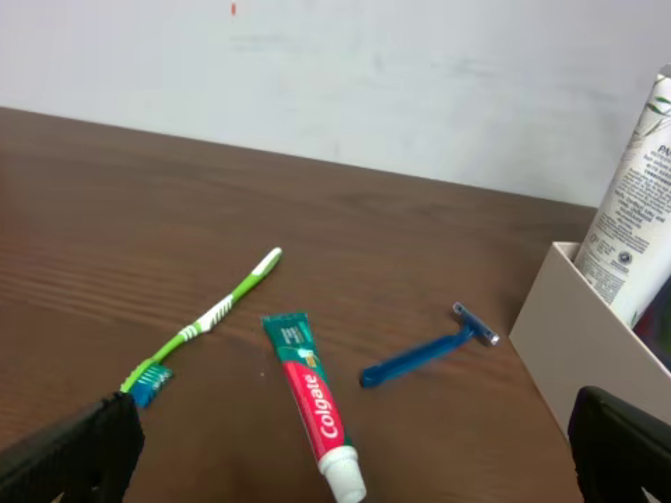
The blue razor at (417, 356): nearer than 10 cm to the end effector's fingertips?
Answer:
no
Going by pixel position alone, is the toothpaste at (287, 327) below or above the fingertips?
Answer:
above
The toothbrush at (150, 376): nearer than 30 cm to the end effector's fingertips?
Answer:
yes
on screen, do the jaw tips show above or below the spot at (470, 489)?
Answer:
above
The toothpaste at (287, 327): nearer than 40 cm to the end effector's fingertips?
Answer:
yes
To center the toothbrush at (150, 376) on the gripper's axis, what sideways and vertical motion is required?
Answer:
11.9 cm left and 11.8 cm down
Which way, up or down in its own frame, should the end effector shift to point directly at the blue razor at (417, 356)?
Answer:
down
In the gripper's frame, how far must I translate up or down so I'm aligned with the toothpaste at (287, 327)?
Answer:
11.8 cm down
